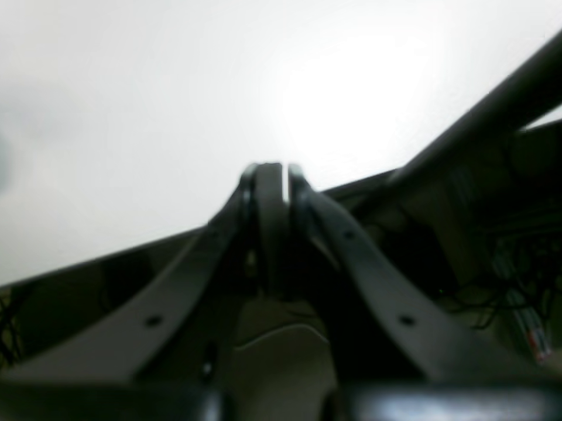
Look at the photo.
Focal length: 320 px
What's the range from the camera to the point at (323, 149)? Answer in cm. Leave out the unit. 22.7
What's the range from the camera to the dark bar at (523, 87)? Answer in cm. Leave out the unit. 10.6
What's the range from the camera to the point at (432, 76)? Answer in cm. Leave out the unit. 24.8
